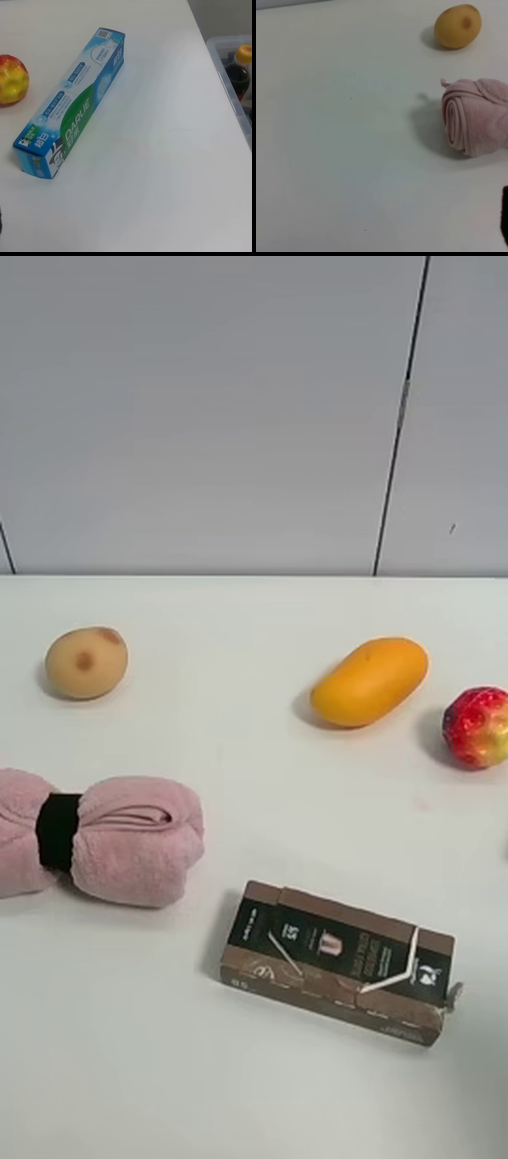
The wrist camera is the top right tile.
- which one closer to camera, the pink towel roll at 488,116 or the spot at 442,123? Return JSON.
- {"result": "pink towel roll at 488,116"}
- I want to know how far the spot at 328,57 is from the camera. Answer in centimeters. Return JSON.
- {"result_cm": 48.7}
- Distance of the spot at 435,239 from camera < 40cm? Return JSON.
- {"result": true}
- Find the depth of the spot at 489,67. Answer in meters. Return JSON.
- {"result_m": 0.447}
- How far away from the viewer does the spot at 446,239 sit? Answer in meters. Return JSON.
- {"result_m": 0.309}
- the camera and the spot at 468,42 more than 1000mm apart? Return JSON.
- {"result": false}
